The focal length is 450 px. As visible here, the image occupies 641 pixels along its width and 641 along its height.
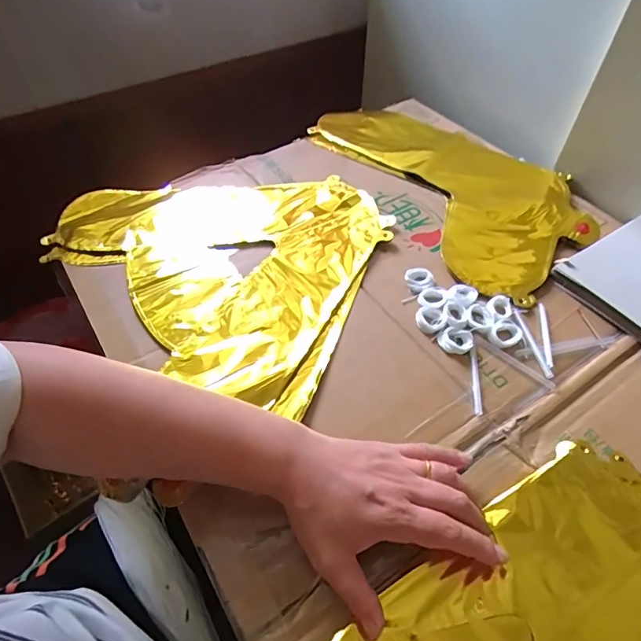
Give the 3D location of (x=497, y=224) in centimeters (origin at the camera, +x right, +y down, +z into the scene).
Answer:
(21.0, -11.4, 54.9)

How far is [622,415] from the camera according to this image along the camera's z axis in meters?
0.39

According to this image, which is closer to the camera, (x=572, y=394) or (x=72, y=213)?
(x=572, y=394)

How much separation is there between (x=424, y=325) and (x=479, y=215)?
20.2 cm

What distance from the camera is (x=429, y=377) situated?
0.41 m

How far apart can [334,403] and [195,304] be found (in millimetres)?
176

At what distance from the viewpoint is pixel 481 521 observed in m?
0.30

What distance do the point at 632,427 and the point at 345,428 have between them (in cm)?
24.2

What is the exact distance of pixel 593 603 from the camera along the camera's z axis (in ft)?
0.99

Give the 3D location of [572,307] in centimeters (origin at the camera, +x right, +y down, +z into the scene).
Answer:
(25.8, -1.3, 47.2)

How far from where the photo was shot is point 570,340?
1.451 ft

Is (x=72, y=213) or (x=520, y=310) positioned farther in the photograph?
(x=72, y=213)

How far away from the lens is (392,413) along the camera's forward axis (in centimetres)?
38.7

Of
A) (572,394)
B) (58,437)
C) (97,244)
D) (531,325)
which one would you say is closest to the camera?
(58,437)

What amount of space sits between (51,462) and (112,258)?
28.0 cm

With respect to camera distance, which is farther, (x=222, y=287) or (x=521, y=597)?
(x=222, y=287)

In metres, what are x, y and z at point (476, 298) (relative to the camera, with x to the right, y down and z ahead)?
(0.158, -0.022, 0.465)

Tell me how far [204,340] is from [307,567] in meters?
0.22

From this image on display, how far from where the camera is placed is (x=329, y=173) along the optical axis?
610 millimetres

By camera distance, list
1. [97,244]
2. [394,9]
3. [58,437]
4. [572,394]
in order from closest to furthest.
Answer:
[58,437] < [572,394] < [97,244] < [394,9]

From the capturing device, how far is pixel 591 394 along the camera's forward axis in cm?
40.6

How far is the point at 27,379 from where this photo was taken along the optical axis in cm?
28.1

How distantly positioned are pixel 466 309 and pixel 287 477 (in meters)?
0.25
